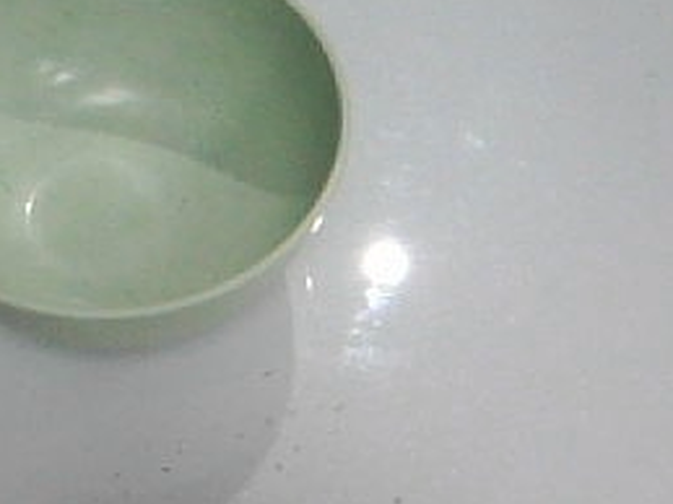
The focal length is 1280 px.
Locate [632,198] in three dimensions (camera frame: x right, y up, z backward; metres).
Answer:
(0.095, 0.017, -0.429)

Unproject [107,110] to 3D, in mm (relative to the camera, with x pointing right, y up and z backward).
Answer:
(-73, 45, -405)

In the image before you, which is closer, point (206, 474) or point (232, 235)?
point (206, 474)

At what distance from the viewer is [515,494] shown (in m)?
0.368

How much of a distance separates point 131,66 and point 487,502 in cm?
17.3

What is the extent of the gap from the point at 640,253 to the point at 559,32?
9.2cm

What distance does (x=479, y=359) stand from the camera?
0.390 metres

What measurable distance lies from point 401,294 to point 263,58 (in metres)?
0.083

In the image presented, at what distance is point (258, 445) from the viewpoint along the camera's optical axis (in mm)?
366

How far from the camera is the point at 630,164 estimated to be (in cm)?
43.7

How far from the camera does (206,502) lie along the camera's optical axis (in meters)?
0.355

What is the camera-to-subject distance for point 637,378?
1.289 feet

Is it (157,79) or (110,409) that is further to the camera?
(157,79)

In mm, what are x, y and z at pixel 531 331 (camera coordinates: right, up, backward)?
(59, -24, -398)

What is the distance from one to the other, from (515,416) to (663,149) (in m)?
0.116

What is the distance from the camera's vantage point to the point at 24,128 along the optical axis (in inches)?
15.54

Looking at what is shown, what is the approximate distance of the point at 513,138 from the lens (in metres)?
0.438

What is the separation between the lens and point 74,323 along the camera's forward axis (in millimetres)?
320

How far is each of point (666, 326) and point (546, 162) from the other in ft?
0.221

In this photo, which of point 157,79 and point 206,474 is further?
point 157,79

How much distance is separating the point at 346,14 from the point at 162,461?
0.183 m

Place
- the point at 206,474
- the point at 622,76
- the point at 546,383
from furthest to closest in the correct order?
the point at 622,76, the point at 546,383, the point at 206,474

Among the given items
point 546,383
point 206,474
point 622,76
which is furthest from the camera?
point 622,76
